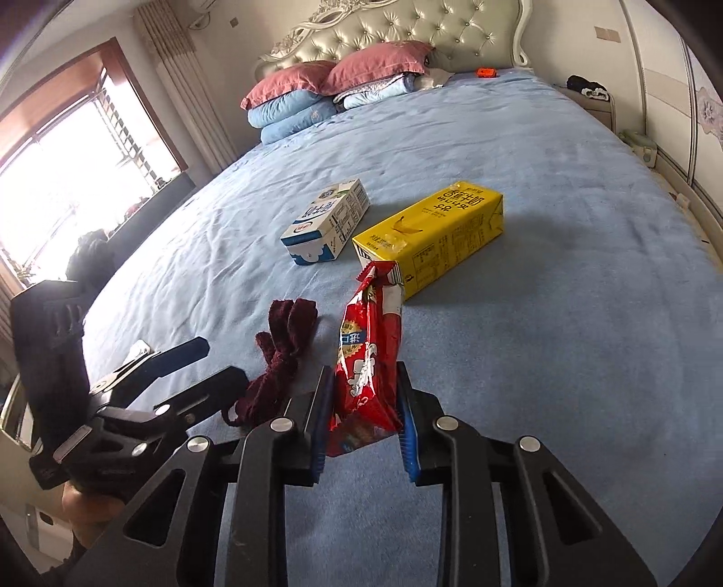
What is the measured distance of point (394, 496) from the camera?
0.11m

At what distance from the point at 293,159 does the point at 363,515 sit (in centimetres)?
84.5

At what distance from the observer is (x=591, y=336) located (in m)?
0.12

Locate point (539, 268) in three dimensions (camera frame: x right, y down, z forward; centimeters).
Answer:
(13.1, -2.6, 17.2)

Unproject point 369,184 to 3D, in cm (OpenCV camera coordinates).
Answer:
(1.4, -17.6, 38.1)

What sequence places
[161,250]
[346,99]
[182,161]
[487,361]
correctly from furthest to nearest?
[182,161], [346,99], [161,250], [487,361]

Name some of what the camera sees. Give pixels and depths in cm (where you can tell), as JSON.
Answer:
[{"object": "yellow carton", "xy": [434, 235], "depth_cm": 17.6}, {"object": "milk carton", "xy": [326, 225], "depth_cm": 25.1}, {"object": "red candy wrapper", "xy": [368, 361], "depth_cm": 10.9}, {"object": "bright window", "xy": [68, 180]}]

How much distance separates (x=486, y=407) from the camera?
0.413 ft

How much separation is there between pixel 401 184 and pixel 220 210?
0.57 meters

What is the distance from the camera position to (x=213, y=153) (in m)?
1.76

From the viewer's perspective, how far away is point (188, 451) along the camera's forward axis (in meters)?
0.06

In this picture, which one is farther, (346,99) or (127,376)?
(346,99)

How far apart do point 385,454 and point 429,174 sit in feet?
1.09

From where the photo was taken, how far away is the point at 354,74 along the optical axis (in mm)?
1109

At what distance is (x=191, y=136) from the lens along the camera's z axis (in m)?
1.62

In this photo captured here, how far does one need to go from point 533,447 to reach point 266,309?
24.6cm

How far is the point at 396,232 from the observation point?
18.7cm

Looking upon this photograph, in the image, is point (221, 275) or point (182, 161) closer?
point (221, 275)
